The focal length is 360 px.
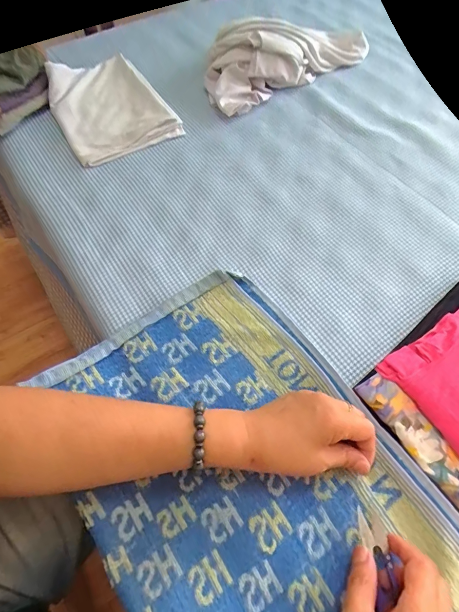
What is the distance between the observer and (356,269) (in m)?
0.459

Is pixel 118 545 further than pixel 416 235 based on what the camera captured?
No

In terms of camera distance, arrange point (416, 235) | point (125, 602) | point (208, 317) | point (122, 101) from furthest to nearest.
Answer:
1. point (122, 101)
2. point (416, 235)
3. point (208, 317)
4. point (125, 602)

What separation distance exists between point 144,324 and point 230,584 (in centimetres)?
25.7

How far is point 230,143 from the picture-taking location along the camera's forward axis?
54.9 centimetres

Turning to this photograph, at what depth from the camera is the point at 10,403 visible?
0.276 m

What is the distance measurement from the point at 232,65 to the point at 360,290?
15.60 inches

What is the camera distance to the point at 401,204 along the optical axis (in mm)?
498

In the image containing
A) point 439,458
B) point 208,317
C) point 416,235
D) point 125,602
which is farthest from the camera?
point 416,235

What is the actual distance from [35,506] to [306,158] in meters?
0.541

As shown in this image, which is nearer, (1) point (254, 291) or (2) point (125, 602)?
(2) point (125, 602)

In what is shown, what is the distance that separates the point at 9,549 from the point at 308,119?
2.184ft

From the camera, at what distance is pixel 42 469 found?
28.1cm

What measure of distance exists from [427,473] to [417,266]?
249 mm

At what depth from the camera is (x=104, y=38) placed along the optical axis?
578mm

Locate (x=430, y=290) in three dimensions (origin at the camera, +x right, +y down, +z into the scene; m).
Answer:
(0.248, -0.020, 0.447)

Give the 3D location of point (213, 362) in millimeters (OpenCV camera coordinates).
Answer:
(-18, 61, 394)

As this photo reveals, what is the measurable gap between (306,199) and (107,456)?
399 mm

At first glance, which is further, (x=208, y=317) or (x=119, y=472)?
(x=208, y=317)

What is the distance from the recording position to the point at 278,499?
0.332 metres

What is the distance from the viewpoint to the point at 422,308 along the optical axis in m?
0.436

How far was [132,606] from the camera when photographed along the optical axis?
0.293 metres

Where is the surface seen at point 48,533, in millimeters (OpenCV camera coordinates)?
(-177, 223, 354)
